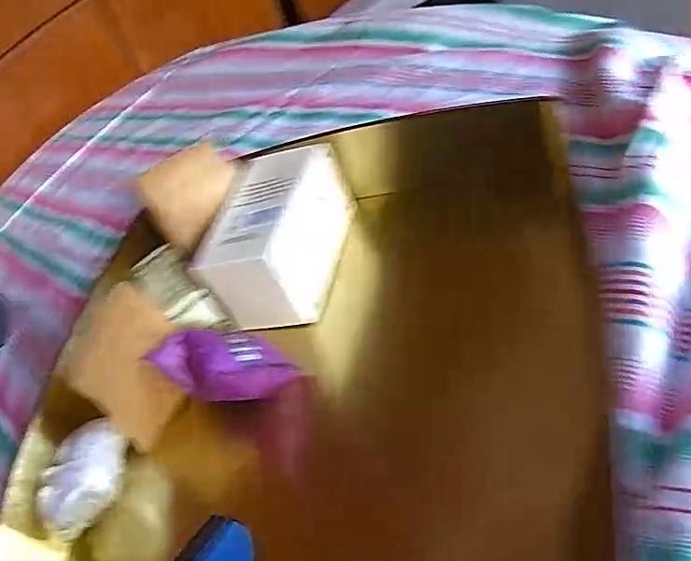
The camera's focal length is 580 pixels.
### is the spot at pixel (212, 477) closer than 13 centimeters to the camera
no

### Tell me the distance between the camera and the spot at pixel (422, 248). I need it in centimetres. Round it. Number only.
32

### Which is the more distant of the spot at pixel (315, 397) and the spot at pixel (669, 15)?
spot at pixel (669, 15)

### Report the depth value at the spot at pixel (672, 78). I need it in centimetres. Round it. Number only.
33

### If you measured straight from the spot at pixel (315, 397) to the spot at pixel (672, 78) with a ruler, what would you get, in centimetres? Round it. Number only.
31

